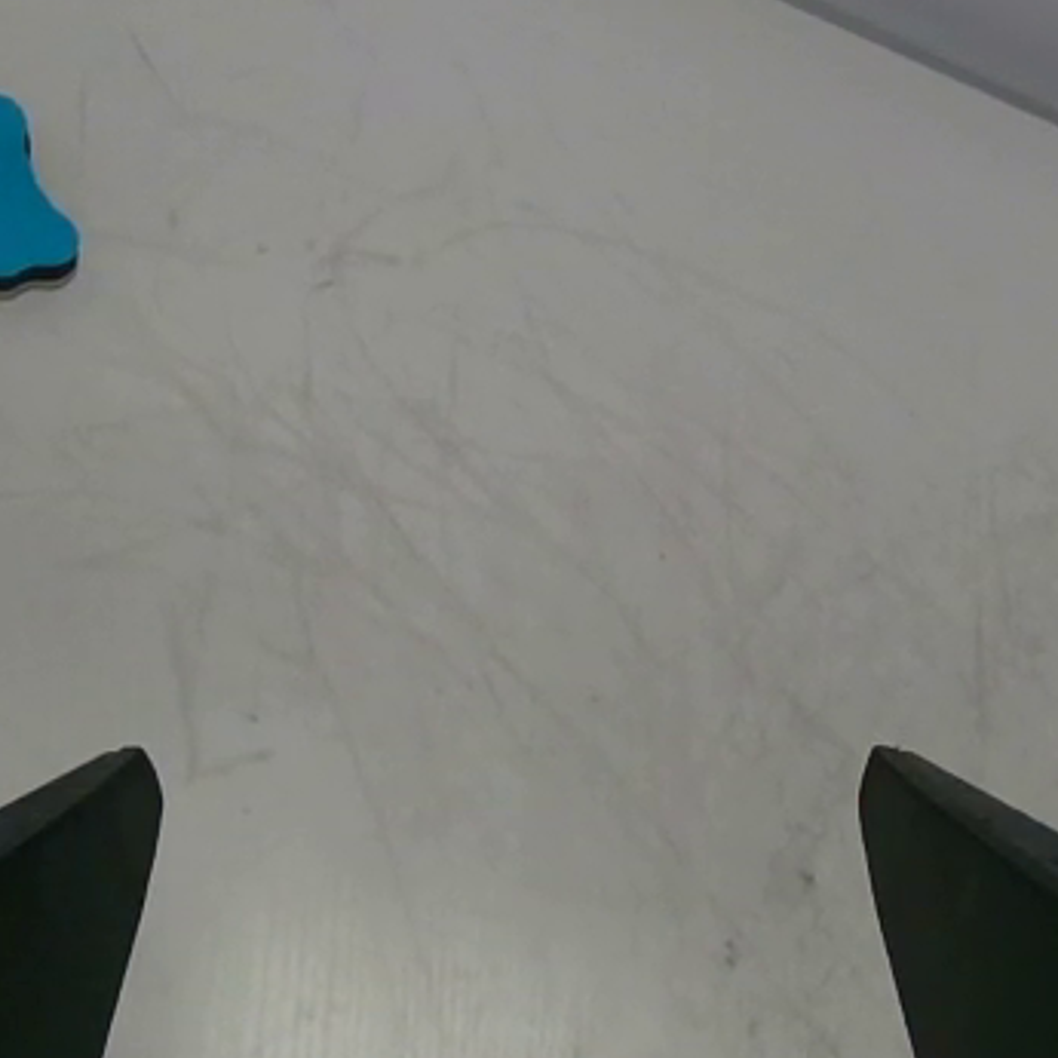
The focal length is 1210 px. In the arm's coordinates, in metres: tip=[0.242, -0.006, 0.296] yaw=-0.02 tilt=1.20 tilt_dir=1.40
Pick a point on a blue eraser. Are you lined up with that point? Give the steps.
Blue eraser: at (16, 243)
Where the gripper would land, going straight down: (208, 909)
Error right in the picture ~ -0.086 m
Error up in the picture ~ 0.225 m
Picture right, in the arm's axes = (cos(yaw), sin(yaw)) = (cos(-0.02), sin(-0.02)) = (1.000, -0.020)
Picture up, in the arm's axes = (-sin(yaw), cos(yaw)) = (0.020, 1.000)
Move = error right * picture right + error up * picture up = -0.086 * (1.000, -0.020) + 0.225 * (0.020, 1.000) = (-0.081, 0.227) m
Goal = tip + move = (0.242, -0.006) + (-0.081, 0.227) = (0.161, 0.221) m
Distance to move = sqrt((-0.081)**2 + 0.227**2) = 0.241 m
Lined up (within 0.02 m)? 0.241 >= 0.02, so no
